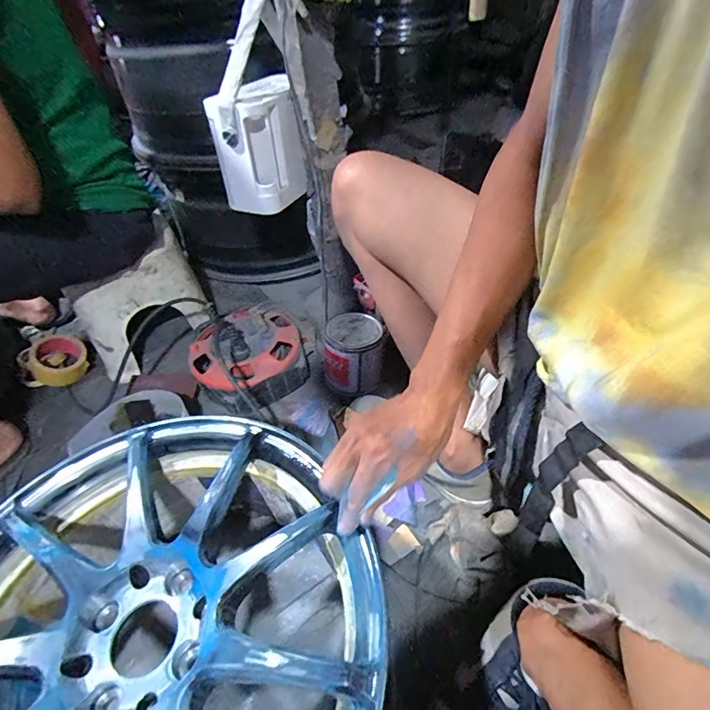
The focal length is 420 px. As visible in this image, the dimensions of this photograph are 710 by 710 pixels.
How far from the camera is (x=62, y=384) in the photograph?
821 millimetres

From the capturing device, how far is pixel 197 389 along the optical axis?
0.78 metres

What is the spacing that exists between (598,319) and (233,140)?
20.92 inches

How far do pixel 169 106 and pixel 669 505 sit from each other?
92.8 cm

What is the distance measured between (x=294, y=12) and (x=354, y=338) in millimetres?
444

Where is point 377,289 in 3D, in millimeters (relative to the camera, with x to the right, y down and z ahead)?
(29, -85, 552)

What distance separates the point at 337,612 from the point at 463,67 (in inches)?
64.89

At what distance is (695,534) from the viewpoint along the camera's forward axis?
0.25 meters

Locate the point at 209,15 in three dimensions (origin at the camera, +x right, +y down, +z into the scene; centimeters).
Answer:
(-23.9, -55.6, 68.8)

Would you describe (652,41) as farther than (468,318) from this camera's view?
No

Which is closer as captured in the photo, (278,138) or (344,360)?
(278,138)

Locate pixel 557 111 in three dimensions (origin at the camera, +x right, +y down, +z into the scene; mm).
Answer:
(124, -149, 258)

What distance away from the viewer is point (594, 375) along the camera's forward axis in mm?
274

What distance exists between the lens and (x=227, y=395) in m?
0.72

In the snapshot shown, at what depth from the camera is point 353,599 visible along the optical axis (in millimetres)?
379

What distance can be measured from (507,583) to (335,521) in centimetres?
25.2

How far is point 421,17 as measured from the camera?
4.277 ft

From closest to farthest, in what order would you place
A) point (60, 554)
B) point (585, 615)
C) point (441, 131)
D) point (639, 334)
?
1. point (639, 334)
2. point (585, 615)
3. point (60, 554)
4. point (441, 131)

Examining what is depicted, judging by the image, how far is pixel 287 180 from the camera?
661mm

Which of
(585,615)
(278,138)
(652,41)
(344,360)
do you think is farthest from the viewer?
(344,360)

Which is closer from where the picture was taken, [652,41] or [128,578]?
[652,41]

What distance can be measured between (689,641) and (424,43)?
1.61 metres

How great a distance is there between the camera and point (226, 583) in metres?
0.38
